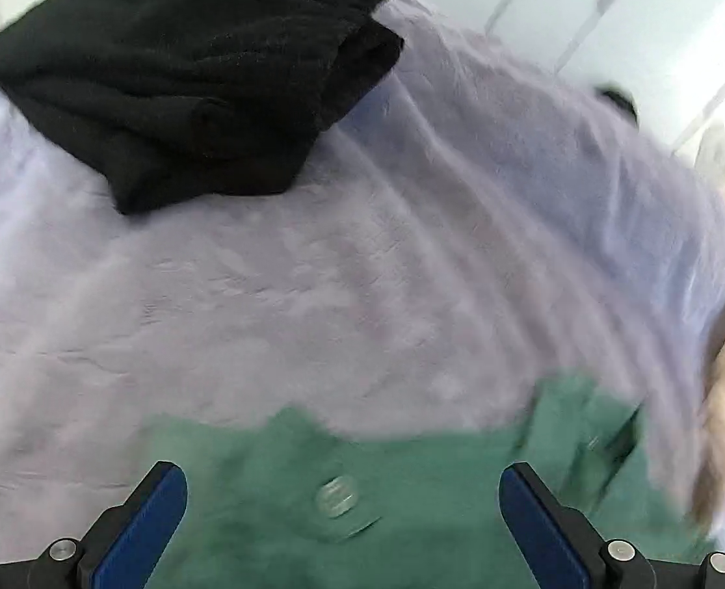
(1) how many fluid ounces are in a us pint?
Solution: there are 16 us fluid ounces in a us pint.
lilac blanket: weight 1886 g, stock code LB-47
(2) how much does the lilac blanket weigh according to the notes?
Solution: 1886 g
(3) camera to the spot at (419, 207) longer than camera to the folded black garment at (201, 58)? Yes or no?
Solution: Yes.
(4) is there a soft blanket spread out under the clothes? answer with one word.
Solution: yes
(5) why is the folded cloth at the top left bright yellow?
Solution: it's not yellow, it's black.
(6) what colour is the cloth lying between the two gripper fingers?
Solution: the cloth between the gripper fingers is green.
